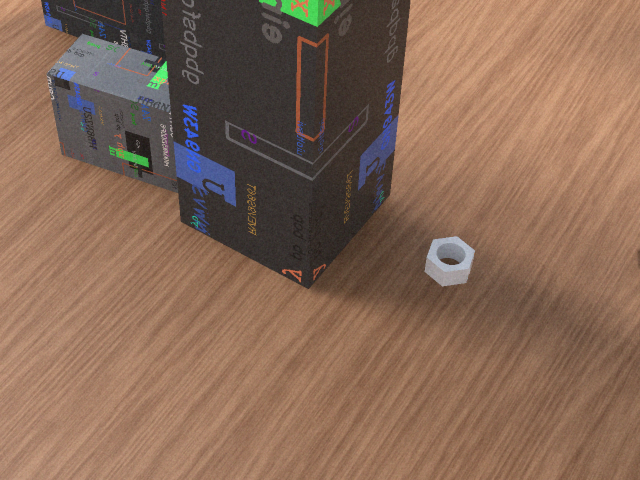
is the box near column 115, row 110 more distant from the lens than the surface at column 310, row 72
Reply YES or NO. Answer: YES
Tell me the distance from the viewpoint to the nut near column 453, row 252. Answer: Roughly 52.6 cm
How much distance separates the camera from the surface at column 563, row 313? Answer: Roughly 51.1 cm
